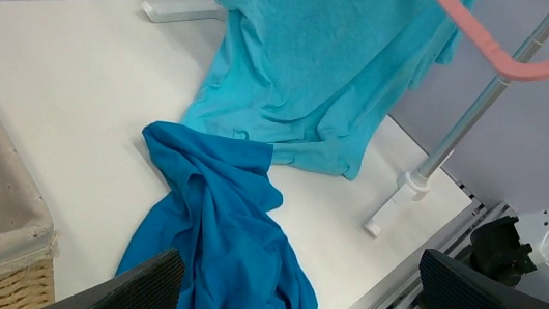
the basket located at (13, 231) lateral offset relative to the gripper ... 0.200 metres left.
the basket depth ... 0.274 metres.
